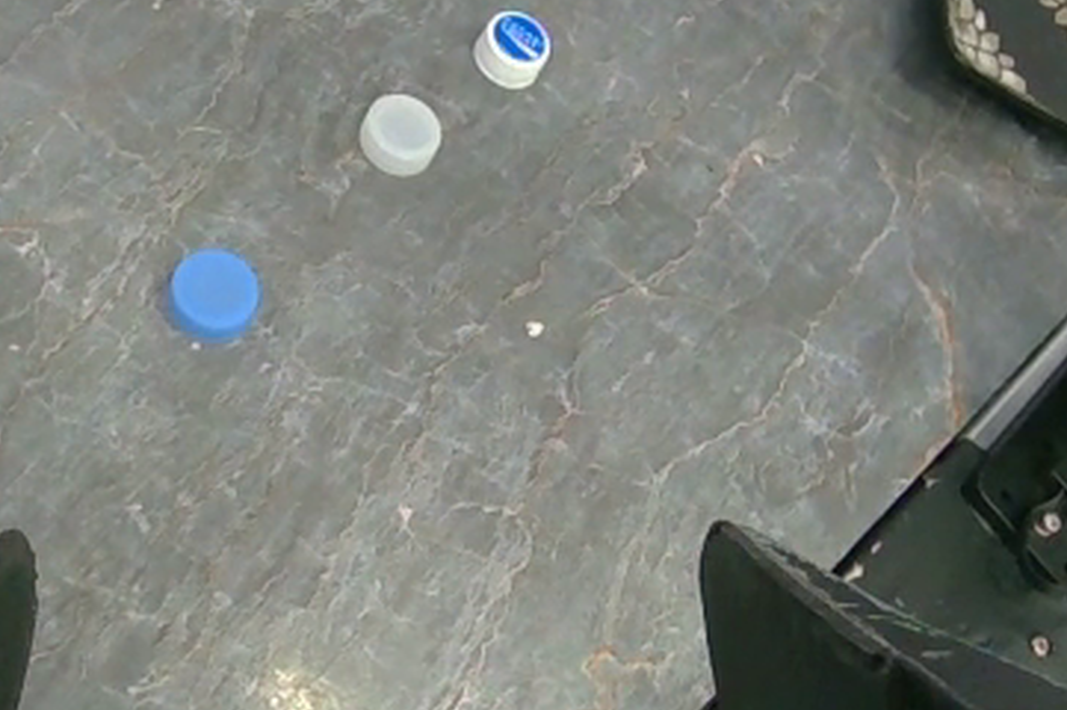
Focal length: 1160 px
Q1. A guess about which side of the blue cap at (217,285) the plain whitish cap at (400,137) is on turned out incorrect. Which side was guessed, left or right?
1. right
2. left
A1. 2

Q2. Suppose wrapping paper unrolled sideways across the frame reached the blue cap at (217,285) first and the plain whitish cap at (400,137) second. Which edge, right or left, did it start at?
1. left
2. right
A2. 1

